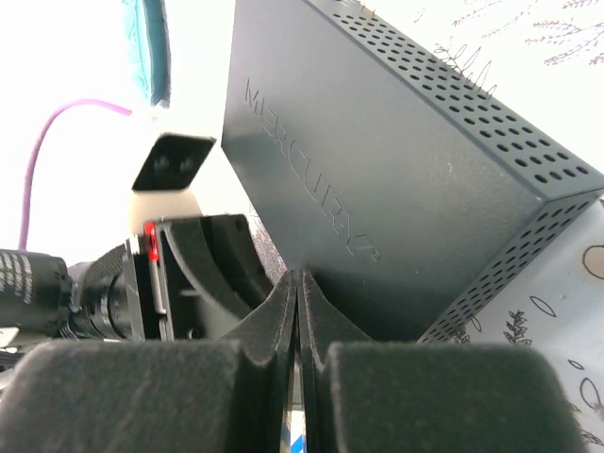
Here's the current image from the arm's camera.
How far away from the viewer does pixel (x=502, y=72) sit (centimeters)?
Around 9.3 cm
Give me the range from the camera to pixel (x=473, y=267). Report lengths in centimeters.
Around 8.1 cm
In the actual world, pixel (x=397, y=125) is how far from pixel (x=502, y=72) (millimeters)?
Around 30 mm
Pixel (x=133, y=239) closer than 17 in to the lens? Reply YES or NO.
YES
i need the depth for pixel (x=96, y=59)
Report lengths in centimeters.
Around 57.5 cm
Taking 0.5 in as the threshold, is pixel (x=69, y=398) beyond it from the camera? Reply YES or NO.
YES
